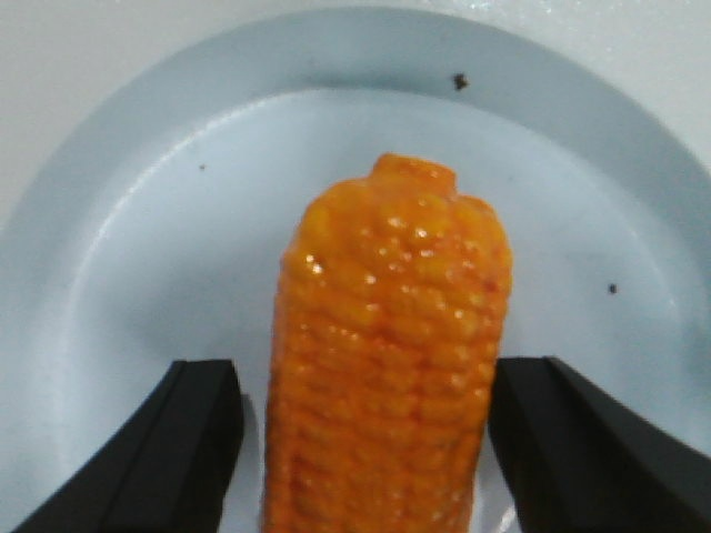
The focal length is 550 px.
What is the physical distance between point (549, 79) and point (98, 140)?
11.7 centimetres

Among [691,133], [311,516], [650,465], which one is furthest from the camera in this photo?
[691,133]

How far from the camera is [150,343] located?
0.142 metres

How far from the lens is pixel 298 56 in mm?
133

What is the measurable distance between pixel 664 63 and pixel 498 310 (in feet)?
0.259

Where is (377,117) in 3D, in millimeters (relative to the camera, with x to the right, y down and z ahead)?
(6, -34, 137)

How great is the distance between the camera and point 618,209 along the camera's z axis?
13.1 cm

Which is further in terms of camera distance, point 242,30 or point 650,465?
point 242,30

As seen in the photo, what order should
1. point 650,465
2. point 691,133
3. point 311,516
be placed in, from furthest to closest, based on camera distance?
point 691,133
point 311,516
point 650,465

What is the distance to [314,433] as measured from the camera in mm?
98

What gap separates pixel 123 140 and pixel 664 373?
147mm

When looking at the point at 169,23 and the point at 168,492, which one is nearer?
the point at 168,492

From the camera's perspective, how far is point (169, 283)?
142 mm

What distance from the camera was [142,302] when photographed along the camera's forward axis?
14.2 centimetres

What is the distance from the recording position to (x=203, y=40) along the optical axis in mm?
145

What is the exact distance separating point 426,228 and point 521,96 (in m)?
0.057

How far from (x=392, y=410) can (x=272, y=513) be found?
0.106ft

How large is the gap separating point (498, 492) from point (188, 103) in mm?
123

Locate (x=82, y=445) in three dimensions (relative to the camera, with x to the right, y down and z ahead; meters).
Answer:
(-0.069, 0.050, 0.142)

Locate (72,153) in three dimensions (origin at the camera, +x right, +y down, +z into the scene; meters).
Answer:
(-0.075, -0.027, 0.148)

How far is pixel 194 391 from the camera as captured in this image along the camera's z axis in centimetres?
10.1

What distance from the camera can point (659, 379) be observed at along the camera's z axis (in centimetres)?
12.9
